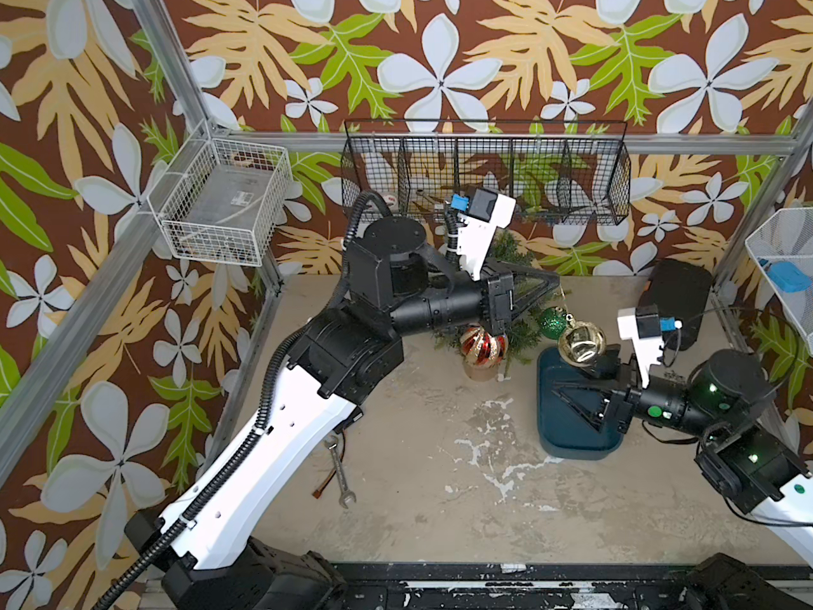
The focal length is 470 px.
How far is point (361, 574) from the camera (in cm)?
81.4
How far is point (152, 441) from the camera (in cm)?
80.6
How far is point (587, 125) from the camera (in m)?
0.944
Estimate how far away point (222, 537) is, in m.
0.386
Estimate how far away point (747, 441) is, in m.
0.532
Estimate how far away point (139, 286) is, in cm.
76.1
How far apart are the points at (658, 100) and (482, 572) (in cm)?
93.8
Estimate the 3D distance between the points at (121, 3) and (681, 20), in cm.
91.2
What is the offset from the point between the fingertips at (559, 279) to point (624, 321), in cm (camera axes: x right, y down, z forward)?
7.9, 4.7, 1.8
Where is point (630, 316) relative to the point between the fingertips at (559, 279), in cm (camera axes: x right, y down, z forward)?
8.5, 4.1, 1.4
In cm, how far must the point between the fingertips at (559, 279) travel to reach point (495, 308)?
10.3
